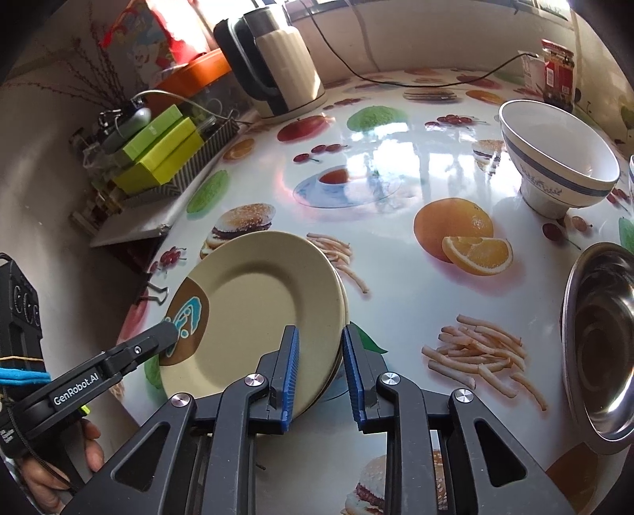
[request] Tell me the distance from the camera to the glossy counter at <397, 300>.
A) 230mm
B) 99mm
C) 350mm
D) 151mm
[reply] D
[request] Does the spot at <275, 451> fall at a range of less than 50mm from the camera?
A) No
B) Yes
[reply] A
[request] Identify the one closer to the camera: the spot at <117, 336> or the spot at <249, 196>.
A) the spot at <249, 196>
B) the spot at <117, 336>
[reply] A
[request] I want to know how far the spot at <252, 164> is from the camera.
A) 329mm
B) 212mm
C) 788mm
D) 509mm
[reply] A
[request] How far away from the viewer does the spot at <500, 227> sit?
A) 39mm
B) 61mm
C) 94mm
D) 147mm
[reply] D
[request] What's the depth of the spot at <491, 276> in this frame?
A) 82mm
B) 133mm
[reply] B
